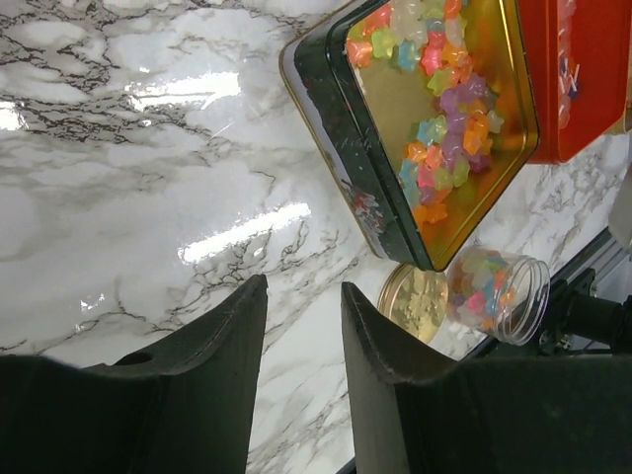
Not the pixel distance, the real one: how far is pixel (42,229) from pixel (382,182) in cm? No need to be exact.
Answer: Roughly 17 centimeters.
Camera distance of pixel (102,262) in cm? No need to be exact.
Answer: Roughly 18 centimeters.
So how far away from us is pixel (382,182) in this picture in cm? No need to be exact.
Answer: Roughly 23 centimeters.
